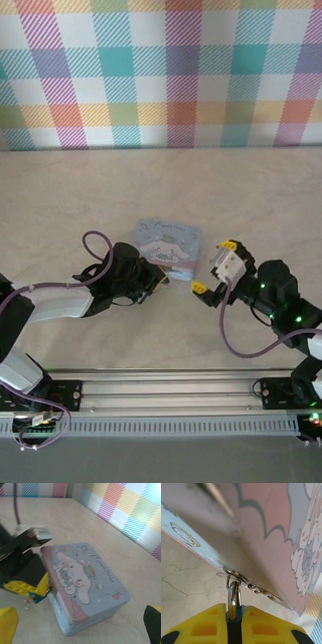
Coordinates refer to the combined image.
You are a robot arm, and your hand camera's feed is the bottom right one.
In the wrist view, how should the gripper be shifted to sit in line with the padlock at (234, 598), in cm? Digits only. Use signs: + is left and up.
0, 2
